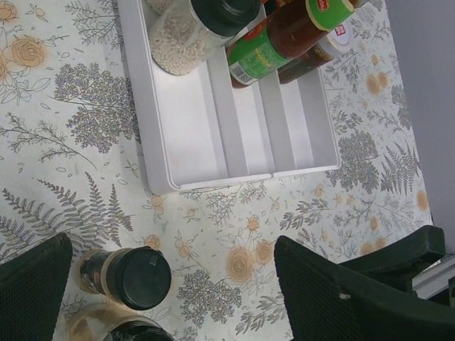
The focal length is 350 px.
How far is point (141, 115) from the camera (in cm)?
34.9
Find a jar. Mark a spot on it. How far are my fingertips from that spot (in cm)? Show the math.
Where the fingertips would meet: at (173, 240), depth ≈ 14.9 cm
Jar: at (126, 273), depth ≈ 22.1 cm
Ahead = object depth - fingertip depth = 22.1 - 14.9 = 7.2 cm
Right of the fingertips ≈ -3.2 cm
Down from the fingertips ≈ 3.1 cm
Total distance = √(ahead² + right² + down²) = √(7.2² + (-3.2)² + 3.1²) = 8.5 cm
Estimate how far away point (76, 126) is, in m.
0.324
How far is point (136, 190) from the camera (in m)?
0.348
